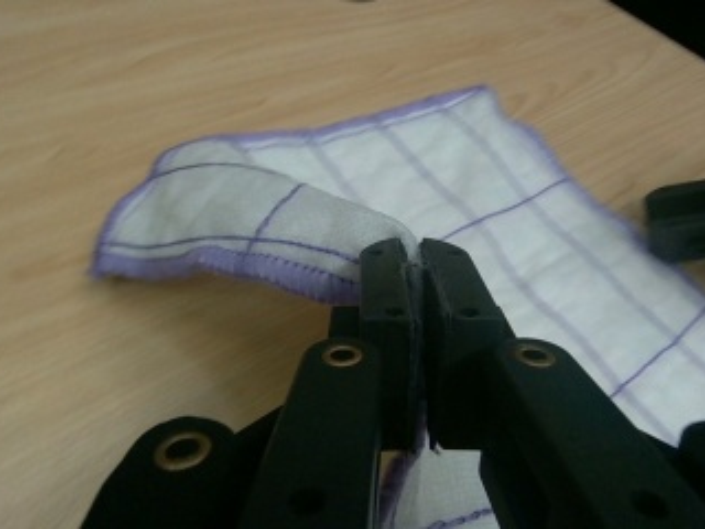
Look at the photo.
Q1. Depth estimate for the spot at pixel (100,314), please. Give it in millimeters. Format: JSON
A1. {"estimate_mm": 179}

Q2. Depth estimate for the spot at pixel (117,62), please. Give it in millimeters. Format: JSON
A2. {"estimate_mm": 271}

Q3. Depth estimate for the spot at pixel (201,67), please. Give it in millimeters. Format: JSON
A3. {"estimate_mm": 281}

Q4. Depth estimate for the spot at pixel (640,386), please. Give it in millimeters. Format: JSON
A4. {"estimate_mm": 196}

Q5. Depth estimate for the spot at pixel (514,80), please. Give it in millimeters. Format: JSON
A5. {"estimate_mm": 334}

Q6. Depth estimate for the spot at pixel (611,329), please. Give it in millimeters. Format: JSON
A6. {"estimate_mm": 212}

